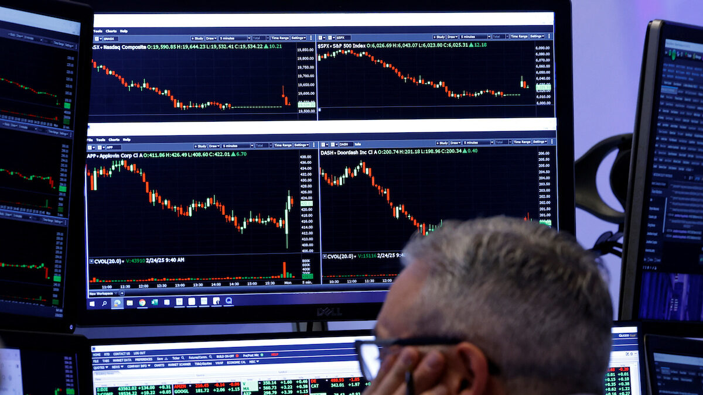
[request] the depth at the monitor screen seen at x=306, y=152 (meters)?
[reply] 1.406 meters.
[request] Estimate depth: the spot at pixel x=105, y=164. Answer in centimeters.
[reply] 138.7 centimeters.
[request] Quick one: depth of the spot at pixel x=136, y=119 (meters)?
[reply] 1.393 meters.
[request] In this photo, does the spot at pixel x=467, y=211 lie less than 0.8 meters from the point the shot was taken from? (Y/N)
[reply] N.
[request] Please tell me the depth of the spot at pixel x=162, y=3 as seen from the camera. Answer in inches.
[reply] 55.1 inches.
